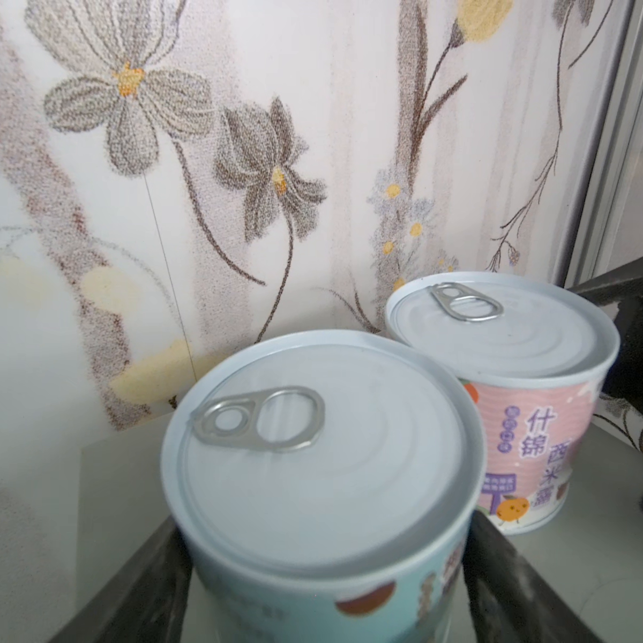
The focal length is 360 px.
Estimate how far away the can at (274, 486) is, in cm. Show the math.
Real size ≈ 6.4 cm
Edges: (163, 486), (480, 486)
Size in pixels = 480 − 163 = 317 px
Distance from the camera = focal length × real size / size in pixels = 360 × 6.4 / 317 = 7.3 cm
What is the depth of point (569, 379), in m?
0.10
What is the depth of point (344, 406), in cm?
9.3
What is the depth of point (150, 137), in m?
0.23
